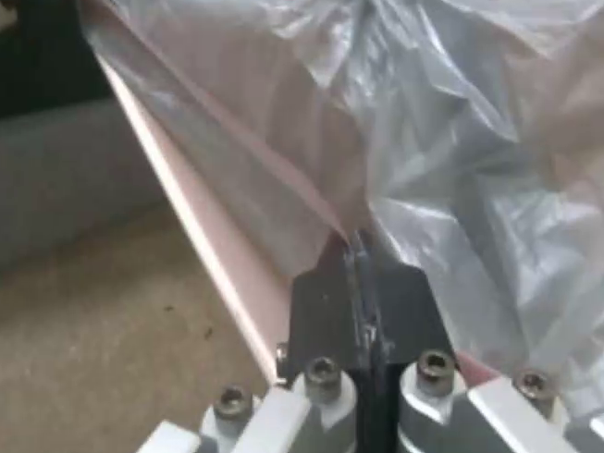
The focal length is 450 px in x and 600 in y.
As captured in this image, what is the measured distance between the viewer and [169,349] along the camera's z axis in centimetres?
67.4

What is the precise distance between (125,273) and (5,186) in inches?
7.66

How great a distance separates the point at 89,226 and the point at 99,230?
18 mm

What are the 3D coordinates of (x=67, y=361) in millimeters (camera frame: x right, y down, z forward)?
(-339, 147, 643)

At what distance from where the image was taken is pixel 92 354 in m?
0.652

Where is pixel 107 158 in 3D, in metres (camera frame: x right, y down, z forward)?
(-0.310, -0.081, 0.721)

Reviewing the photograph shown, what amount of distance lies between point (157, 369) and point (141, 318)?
0.251ft

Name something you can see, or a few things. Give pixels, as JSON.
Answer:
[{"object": "bag", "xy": [467, 104]}]

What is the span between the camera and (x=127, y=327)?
684mm

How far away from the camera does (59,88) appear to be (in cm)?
64.4

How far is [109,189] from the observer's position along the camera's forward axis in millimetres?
751

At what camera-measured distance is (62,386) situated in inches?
24.47

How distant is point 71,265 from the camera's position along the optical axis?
0.736 m

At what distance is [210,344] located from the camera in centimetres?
68.7

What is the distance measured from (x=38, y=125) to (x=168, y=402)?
0.352 m
